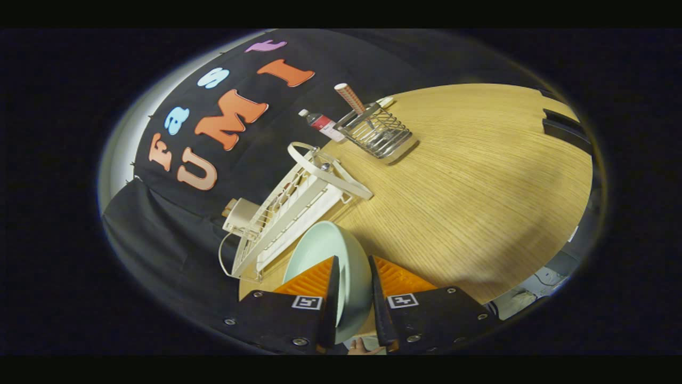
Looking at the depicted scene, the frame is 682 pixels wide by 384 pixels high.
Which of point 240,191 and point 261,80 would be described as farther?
point 240,191

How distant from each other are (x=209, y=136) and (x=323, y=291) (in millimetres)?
903

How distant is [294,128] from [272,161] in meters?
0.202

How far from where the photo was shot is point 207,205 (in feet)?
2.602

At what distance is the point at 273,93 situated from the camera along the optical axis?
1.858 ft

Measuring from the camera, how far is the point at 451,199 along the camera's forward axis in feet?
0.468

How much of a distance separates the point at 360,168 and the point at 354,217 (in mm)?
126

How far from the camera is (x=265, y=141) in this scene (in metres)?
0.692

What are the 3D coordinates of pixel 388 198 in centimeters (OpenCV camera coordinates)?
(5.4, -0.1, 21.0)

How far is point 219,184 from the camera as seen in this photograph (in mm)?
749

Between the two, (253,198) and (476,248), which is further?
(253,198)

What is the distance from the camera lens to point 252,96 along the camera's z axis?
1.801 feet

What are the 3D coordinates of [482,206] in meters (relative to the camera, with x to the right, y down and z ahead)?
(0.116, 0.007, 0.112)

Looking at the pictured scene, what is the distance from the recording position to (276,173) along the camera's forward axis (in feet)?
2.607

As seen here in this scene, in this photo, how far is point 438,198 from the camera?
0.155 m

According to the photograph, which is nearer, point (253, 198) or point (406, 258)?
point (406, 258)

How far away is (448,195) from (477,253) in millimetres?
72

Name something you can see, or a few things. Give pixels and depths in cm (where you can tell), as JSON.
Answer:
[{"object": "cream-coloured cup", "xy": [242, 213], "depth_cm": 62.2}, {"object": "red label", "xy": [322, 122], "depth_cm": 51.3}, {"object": "pale green plate", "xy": [327, 252]}, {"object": "red-and-white checked handle", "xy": [349, 98]}, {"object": "white wire dish rack", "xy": [290, 213]}, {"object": "metal wire basket", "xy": [379, 133]}]
